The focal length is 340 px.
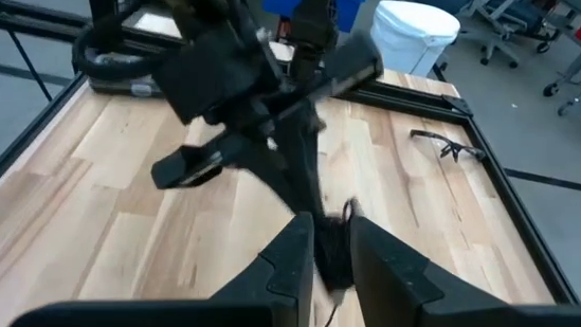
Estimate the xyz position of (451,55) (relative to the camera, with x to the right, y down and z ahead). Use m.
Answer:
(1.480, -0.992, 3.103)

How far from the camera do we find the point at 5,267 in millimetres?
340

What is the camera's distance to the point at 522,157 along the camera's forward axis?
7.051ft

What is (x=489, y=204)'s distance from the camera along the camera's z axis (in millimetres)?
563

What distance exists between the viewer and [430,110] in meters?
0.71

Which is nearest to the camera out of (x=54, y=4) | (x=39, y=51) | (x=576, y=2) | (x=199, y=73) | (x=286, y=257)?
(x=286, y=257)

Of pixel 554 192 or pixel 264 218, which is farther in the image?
pixel 554 192

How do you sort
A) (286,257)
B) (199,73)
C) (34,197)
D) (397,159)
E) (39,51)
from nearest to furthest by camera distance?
(286,257), (199,73), (34,197), (397,159), (39,51)

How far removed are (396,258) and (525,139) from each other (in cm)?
277.8

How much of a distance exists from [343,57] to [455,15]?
109.88 inches

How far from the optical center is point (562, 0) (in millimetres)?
2959

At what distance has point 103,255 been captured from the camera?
36.8 cm

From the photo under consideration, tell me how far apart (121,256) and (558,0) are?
4.15 metres

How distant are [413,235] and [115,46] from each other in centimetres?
60.0

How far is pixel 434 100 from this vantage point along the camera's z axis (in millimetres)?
746

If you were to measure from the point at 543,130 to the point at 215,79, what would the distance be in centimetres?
299.8

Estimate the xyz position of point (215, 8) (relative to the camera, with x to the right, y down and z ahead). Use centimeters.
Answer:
(-4.6, -9.6, 21.5)

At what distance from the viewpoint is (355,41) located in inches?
7.88

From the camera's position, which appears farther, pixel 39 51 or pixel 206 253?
pixel 39 51

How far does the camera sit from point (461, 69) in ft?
9.64

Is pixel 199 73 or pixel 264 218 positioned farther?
pixel 264 218

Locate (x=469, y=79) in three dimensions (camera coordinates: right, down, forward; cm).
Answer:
(149.5, -69.8, 281.0)

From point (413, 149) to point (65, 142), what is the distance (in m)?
0.55
